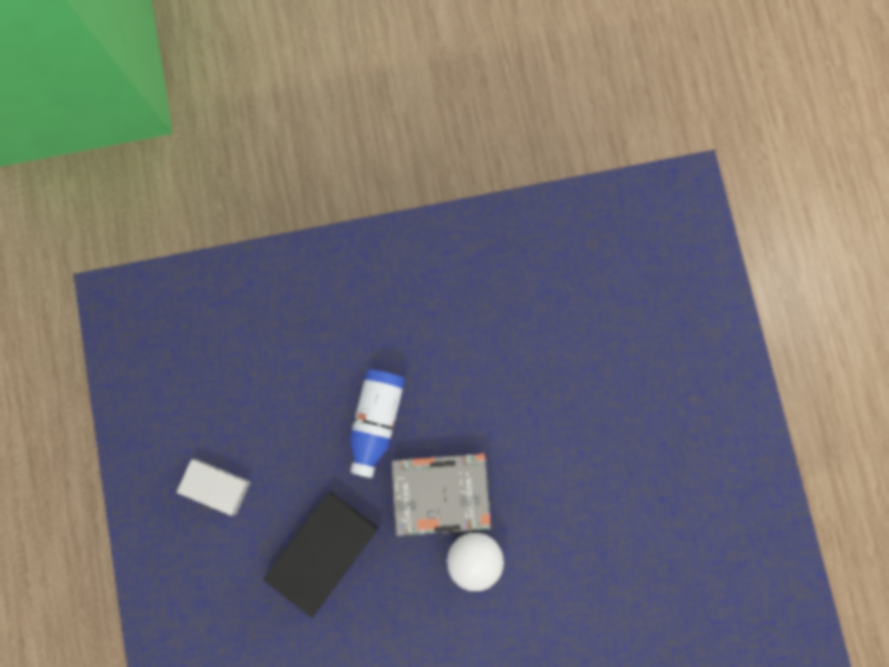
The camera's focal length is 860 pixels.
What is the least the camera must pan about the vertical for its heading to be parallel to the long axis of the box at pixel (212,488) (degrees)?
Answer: About 69°
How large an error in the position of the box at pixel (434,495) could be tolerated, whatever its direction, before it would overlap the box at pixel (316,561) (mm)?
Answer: About 25mm
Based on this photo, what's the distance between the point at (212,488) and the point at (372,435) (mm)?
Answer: About 225mm
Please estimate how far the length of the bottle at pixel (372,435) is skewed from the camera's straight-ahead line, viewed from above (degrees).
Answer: About 13°
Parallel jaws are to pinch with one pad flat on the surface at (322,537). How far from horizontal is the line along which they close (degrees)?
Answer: About 90°
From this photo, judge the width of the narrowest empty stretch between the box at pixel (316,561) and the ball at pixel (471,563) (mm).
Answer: About 98mm
